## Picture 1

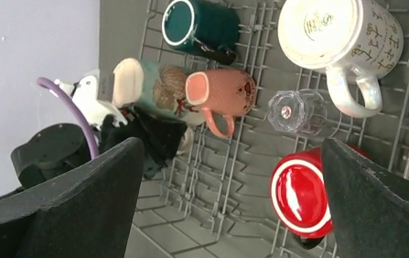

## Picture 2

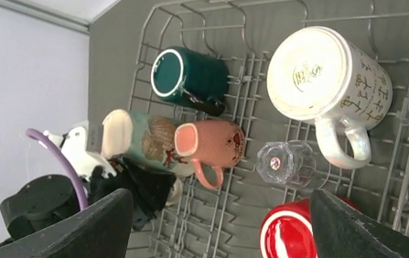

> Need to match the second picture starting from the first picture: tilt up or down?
Up
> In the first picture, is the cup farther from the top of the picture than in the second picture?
No
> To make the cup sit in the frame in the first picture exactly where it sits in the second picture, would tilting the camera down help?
No
